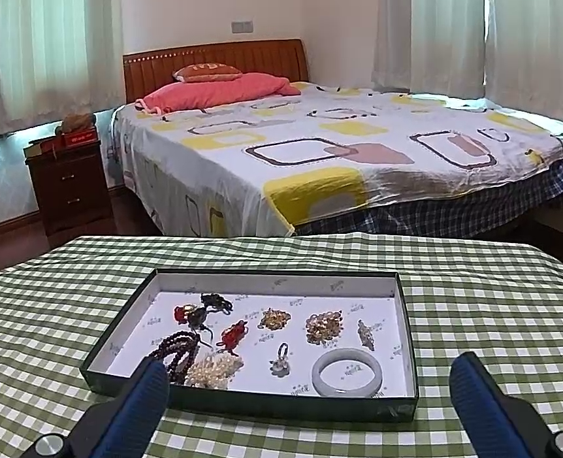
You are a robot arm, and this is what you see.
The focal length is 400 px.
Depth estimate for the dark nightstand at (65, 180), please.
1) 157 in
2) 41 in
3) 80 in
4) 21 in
3
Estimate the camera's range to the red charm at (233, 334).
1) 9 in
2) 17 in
2
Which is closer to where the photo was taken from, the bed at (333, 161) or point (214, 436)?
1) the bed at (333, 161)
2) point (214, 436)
2
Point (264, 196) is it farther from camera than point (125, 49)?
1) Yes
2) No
2
